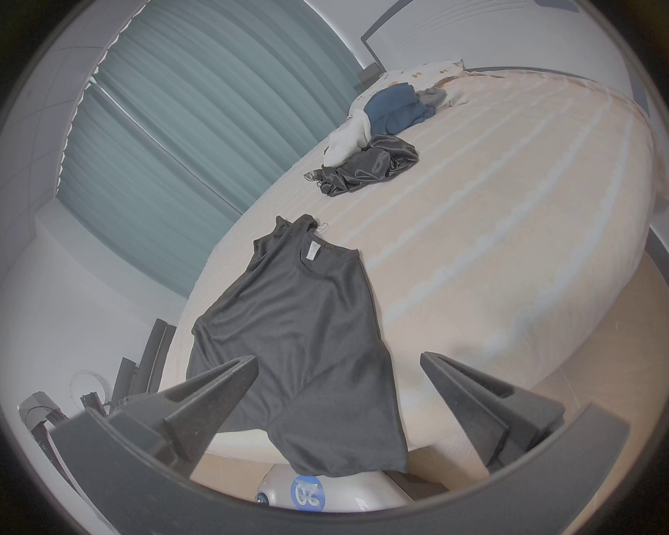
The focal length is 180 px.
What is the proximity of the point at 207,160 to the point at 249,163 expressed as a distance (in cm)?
39.4

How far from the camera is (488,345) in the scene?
0.104 m

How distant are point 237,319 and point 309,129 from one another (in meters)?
1.580

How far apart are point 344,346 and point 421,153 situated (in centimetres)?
35.8

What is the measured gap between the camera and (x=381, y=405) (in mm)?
125

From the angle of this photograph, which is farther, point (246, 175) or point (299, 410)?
point (246, 175)

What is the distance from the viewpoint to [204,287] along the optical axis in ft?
2.796

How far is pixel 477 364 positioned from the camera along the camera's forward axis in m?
0.103

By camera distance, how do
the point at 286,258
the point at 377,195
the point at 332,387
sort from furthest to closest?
the point at 286,258
the point at 377,195
the point at 332,387

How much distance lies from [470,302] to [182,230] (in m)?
2.307

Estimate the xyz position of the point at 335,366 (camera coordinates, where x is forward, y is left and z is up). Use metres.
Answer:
(0.170, -0.001, -0.101)

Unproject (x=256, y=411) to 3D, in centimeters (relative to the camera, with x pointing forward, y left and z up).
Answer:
(19.5, 10.7, -19.7)

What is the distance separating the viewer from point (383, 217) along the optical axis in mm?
261

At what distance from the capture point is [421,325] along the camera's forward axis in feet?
0.482

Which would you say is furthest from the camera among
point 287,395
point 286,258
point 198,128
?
point 198,128

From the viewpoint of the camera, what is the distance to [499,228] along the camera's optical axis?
13.9cm

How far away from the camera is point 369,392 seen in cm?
13.6

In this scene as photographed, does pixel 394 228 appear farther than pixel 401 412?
Yes

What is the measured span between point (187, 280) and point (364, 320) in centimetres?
271.0

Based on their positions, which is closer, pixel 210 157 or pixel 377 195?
pixel 377 195

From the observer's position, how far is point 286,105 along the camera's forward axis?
1121 millimetres

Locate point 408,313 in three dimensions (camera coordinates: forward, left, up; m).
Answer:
(0.161, -0.070, -0.044)

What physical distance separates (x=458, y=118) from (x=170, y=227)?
94.19 inches
